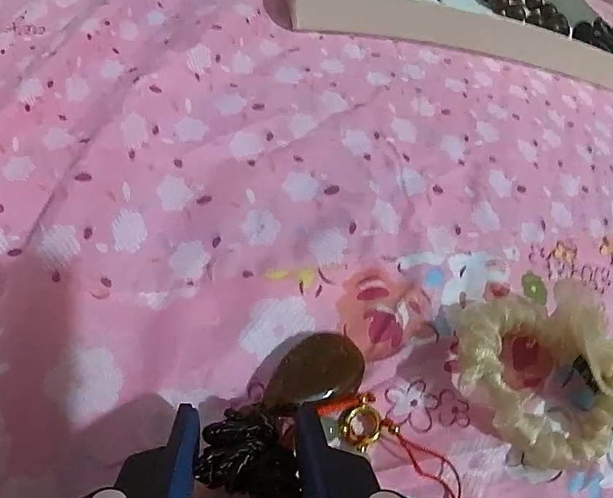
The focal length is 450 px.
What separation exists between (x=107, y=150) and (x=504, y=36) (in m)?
0.275

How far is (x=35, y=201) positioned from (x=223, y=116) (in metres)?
0.095

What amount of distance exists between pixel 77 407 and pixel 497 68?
32.3 centimetres

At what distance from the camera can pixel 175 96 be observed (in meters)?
0.201

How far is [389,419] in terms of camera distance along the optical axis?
139 mm

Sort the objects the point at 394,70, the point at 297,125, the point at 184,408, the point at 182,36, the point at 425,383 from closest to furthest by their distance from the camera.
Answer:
1. the point at 184,408
2. the point at 425,383
3. the point at 297,125
4. the point at 182,36
5. the point at 394,70

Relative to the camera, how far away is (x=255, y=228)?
0.175 metres

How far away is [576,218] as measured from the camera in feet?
0.686

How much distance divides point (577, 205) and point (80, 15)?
12.69 inches

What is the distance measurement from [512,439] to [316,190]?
12.3 cm

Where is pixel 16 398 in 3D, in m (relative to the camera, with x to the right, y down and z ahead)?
(-0.083, 0.042, 0.106)

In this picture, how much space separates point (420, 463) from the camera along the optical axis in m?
0.131

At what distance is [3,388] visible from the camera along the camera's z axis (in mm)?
104

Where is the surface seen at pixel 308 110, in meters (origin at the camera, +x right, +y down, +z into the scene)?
(0.002, -0.070, 0.221)

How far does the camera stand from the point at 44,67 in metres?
0.190

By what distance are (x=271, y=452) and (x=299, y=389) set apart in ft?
0.084

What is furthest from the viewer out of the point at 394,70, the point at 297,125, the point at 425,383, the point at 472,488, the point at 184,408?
the point at 394,70

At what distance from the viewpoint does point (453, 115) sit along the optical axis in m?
0.240

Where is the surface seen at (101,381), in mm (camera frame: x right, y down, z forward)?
(-66, 42, 132)

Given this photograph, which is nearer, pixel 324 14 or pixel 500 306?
pixel 500 306

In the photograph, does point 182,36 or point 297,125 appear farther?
point 182,36

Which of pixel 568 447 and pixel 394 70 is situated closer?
pixel 568 447

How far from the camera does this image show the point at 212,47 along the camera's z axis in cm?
22.8
